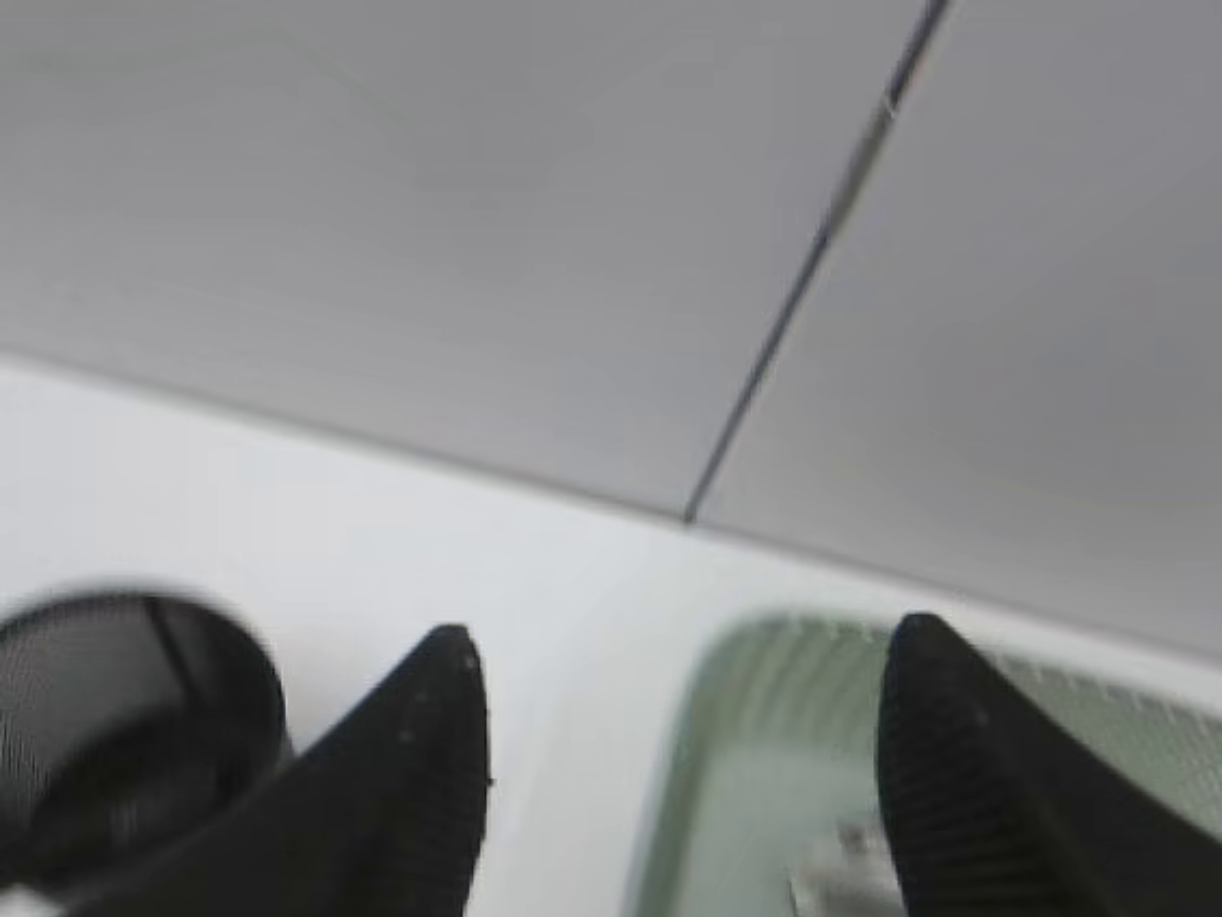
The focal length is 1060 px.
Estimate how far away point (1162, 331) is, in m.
0.33
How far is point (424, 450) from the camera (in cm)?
39.8
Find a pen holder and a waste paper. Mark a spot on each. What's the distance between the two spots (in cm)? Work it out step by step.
Pen holder: at (130, 725), depth ≈ 30.5 cm
Waste paper: at (848, 876), depth ≈ 33.7 cm
Gap across the image ≈ 21.7 cm
Depth gap = 33.7 - 30.5 = 3.2 cm
Distance = sqrt(gap across the image^2 + depth gap^2) = sqrt(21.7^2 + 3.2^2) = 21.9 cm
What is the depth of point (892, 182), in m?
0.30
